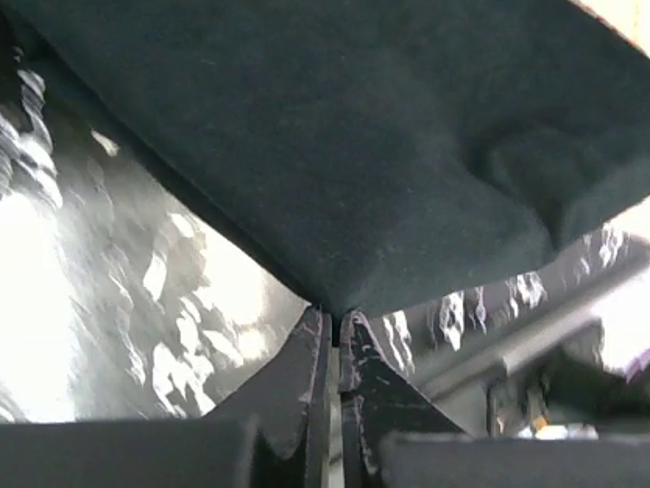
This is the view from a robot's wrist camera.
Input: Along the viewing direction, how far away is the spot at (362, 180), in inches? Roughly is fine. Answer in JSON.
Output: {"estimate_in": 8}
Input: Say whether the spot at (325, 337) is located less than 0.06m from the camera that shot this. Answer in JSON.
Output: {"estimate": false}
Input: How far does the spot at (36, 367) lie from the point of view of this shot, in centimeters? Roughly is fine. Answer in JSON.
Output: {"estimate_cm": 29}
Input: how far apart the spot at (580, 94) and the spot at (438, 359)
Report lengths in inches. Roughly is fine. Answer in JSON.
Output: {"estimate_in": 10}
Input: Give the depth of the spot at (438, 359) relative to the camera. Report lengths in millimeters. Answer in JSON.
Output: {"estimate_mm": 482}
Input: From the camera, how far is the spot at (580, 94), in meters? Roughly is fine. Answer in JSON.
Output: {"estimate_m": 0.28}
